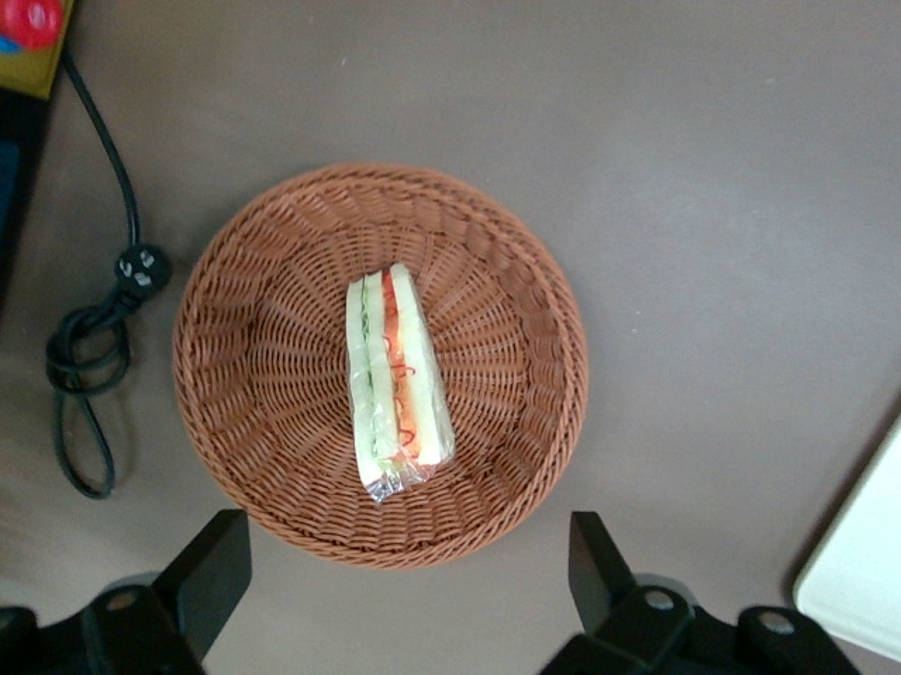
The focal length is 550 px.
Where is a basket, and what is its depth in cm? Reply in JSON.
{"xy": [254, 422], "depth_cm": 43.2}
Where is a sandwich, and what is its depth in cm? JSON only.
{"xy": [394, 387], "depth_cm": 34.0}
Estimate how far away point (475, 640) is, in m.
0.49
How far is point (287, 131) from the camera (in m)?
0.40
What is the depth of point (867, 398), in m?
0.42
